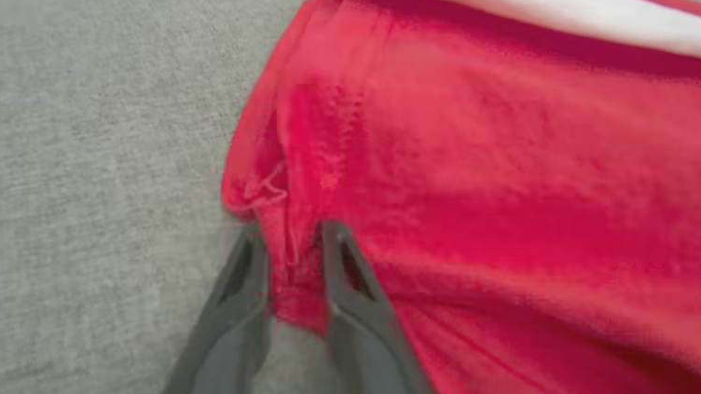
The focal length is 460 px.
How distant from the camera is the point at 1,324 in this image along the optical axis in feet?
0.232

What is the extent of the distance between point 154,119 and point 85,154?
1.8 centimetres

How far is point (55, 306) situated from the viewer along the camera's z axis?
0.075 meters

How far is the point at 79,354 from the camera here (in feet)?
0.237

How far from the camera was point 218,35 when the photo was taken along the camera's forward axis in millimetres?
128

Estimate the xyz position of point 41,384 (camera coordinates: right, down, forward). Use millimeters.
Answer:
(-50, 30, 68)

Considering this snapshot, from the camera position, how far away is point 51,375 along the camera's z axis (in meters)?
0.069

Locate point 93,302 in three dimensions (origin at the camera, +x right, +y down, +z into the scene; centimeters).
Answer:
(-4.6, 1.9, 7.7)

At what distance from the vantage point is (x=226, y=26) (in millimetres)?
131

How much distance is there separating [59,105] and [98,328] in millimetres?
56

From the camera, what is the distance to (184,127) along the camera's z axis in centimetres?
10.6

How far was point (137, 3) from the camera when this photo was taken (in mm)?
129

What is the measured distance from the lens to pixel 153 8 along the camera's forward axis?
12.8 cm

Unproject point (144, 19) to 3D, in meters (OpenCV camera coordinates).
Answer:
(-0.059, -0.051, 0.125)

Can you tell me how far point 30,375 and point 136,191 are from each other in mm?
40
